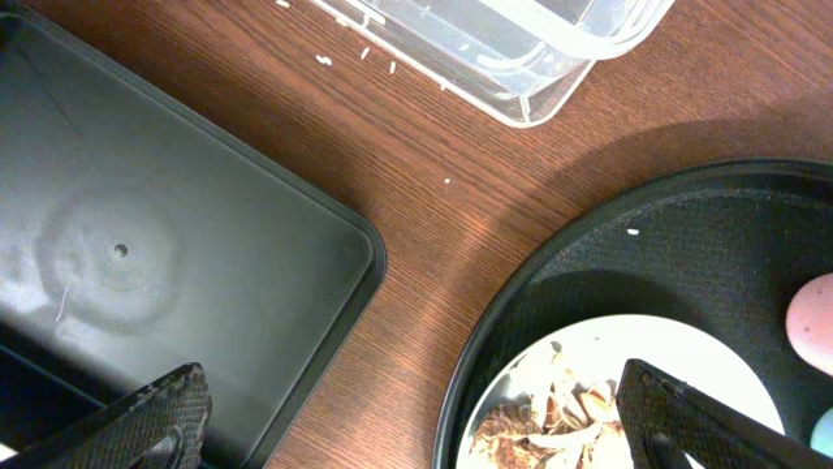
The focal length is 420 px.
Query: what's the side-to-side gap from the fingers to the shallow black tray at pixel (184,258)
Answer in millimetres.
Result: Left by 134 millimetres
Query: How far do the arm's fingertips sit from the round black tray at pixel (730,246)? Answer in millimetres.
Result: Roughly 243 millimetres
Query: Would a 64 millimetres advance of the TCP along its approach vector fall short of the shallow black tray at pixel (184,258)?
Result: Yep
